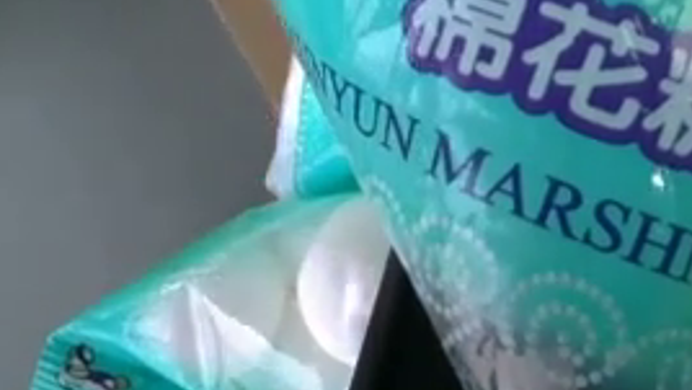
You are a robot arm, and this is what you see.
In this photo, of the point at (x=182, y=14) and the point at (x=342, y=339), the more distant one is the point at (x=182, y=14).
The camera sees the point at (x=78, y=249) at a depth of 1.33m.
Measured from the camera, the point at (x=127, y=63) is 1.35m away.
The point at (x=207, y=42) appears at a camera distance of 1.32m.
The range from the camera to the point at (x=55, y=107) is 1.38m.
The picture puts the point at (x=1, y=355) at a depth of 1.33m.
